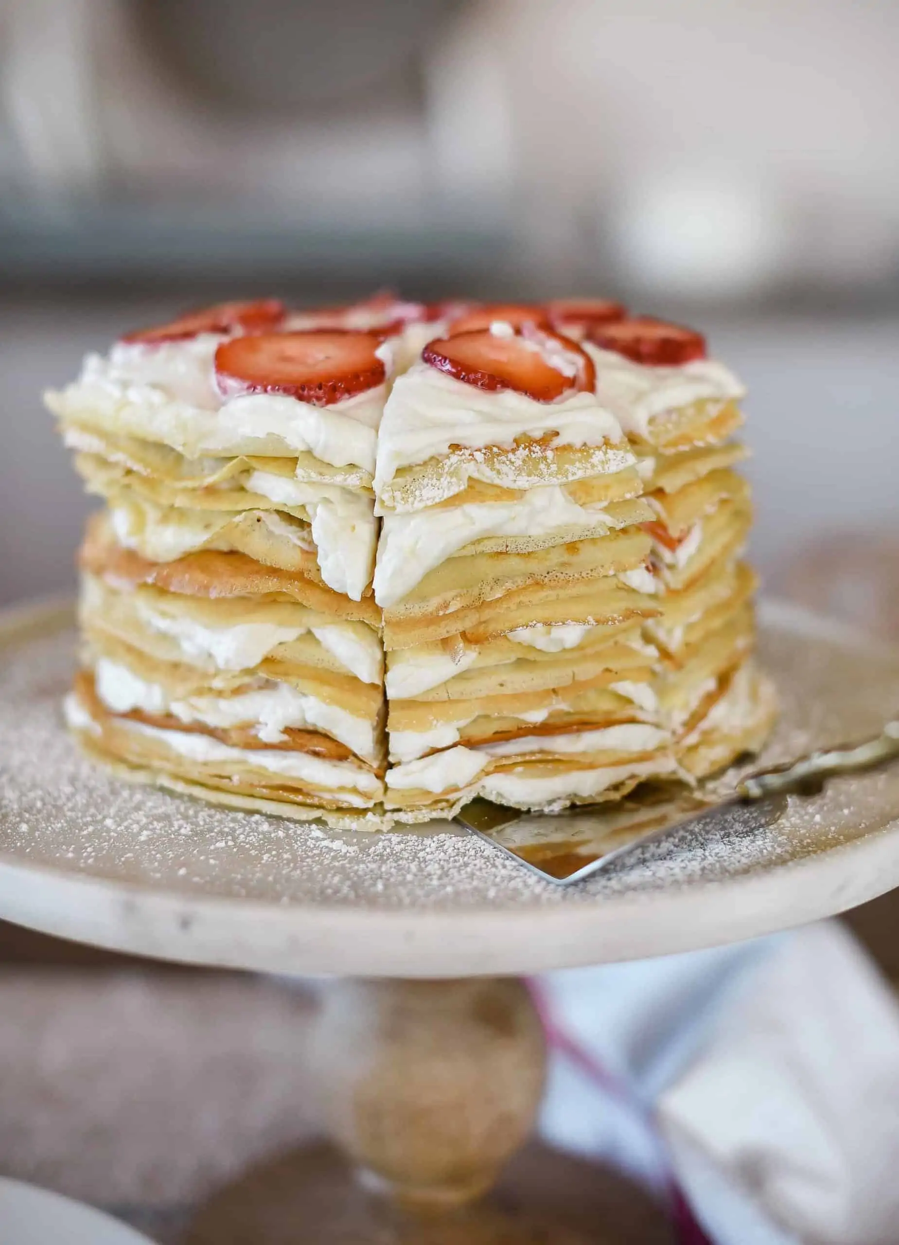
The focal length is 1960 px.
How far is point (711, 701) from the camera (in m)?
0.489
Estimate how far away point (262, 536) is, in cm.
44.7
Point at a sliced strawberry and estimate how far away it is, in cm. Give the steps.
Position in the image: (514, 361)
Edges: (422, 351), (594, 372)
Apparent size = √((594 − 422)² + (372 − 351)²) = 173 px
Real size ≈ 4.1 cm
Depth = focal length × real size ÷ apparent size = 1960 × 4.1 ÷ 173 = 46.5 cm
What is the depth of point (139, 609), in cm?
47.3
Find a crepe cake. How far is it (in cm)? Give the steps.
Position in the image: (466, 529)
Edges: (82, 549), (749, 574)
Apparent size = √((749 − 82)² + (574 − 549)²) = 667 px
Real size ≈ 15.4 cm
Depth = focal length × real size ÷ apparent size = 1960 × 15.4 ÷ 667 = 45.3 cm
